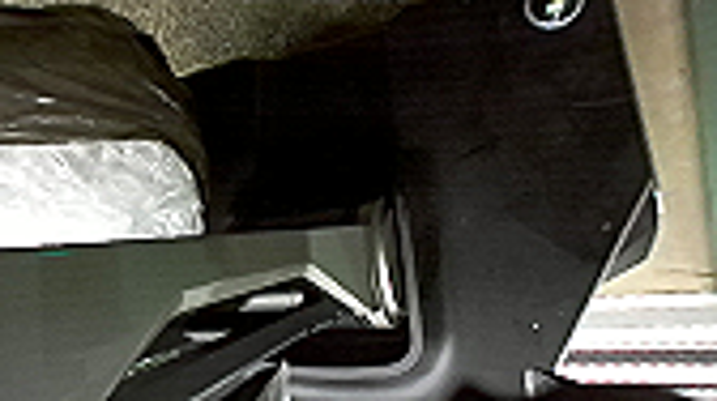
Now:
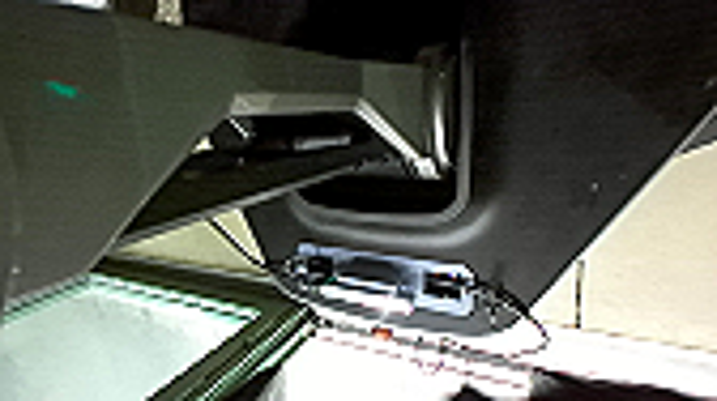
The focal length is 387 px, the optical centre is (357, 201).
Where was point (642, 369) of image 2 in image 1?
out of view
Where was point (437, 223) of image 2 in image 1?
[397, 373]
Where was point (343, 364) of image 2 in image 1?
out of view
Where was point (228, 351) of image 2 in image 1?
out of view
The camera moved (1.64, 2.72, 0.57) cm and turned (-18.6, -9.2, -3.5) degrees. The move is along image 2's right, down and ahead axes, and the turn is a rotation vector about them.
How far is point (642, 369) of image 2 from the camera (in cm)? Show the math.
In image 1: out of view, so can't triangulate
Depth by eye ≈ 66.3 cm
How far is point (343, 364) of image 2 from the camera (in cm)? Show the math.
In image 1: out of view, so can't triangulate
Depth by eye ≈ 97.0 cm
